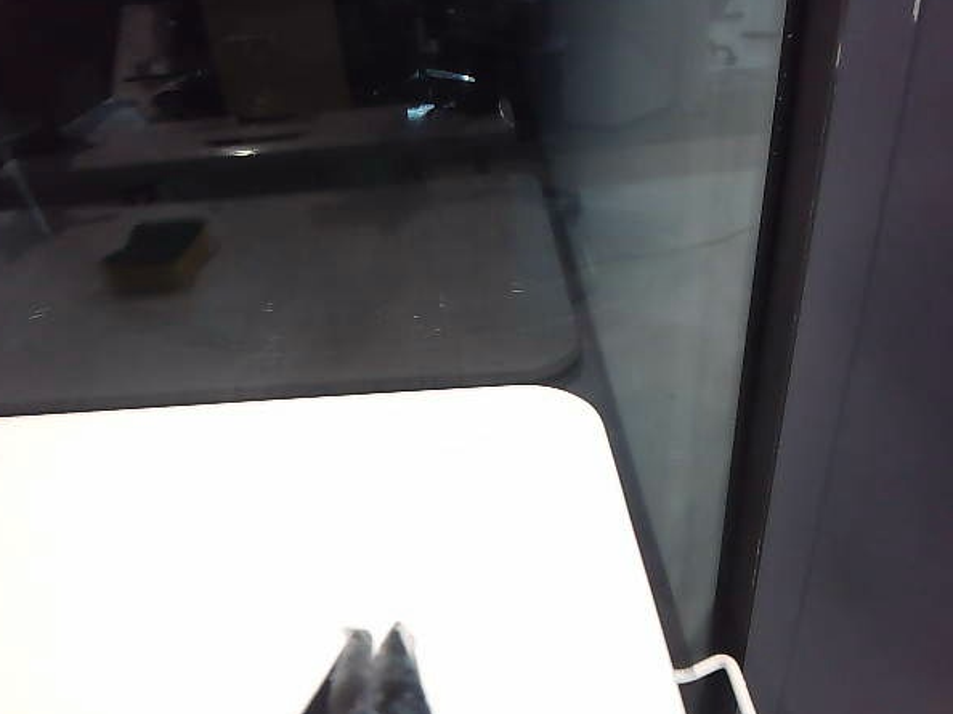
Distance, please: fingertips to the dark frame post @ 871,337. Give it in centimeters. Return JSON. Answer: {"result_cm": 40.6}
